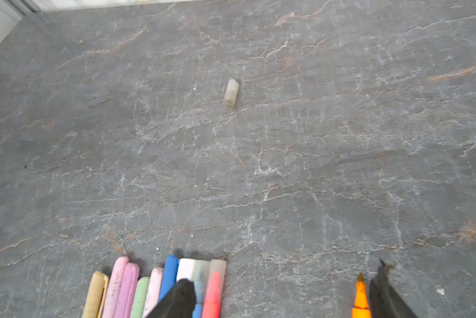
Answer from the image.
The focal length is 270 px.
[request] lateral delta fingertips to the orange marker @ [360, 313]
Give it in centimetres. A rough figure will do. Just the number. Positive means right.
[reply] +7
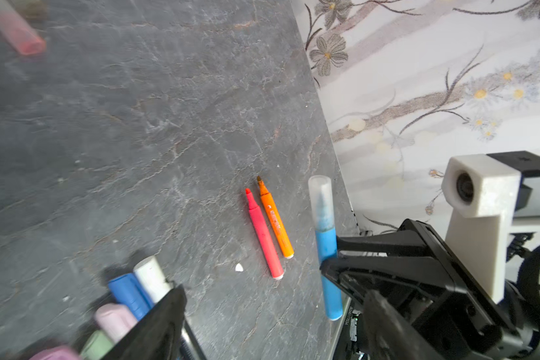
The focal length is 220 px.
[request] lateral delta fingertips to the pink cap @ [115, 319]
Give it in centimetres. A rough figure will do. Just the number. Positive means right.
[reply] -11
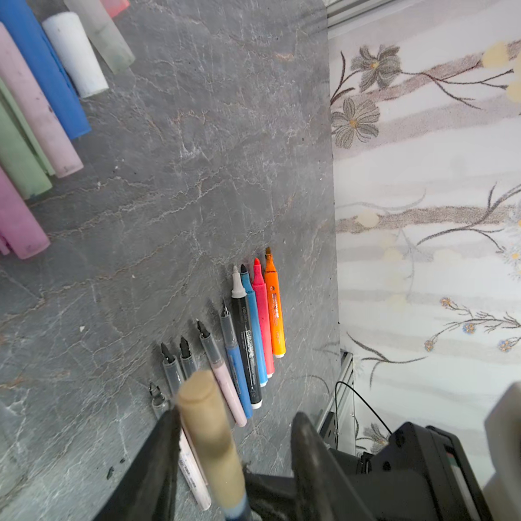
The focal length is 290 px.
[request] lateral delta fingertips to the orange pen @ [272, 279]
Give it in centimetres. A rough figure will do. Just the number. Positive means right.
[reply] +4
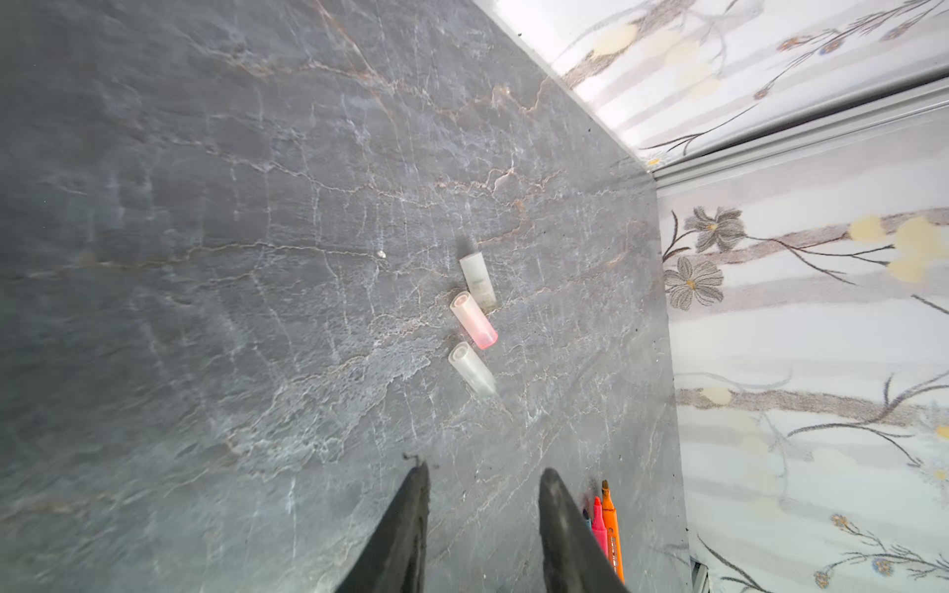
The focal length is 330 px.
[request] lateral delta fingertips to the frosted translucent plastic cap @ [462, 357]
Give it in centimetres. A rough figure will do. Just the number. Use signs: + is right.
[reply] -1
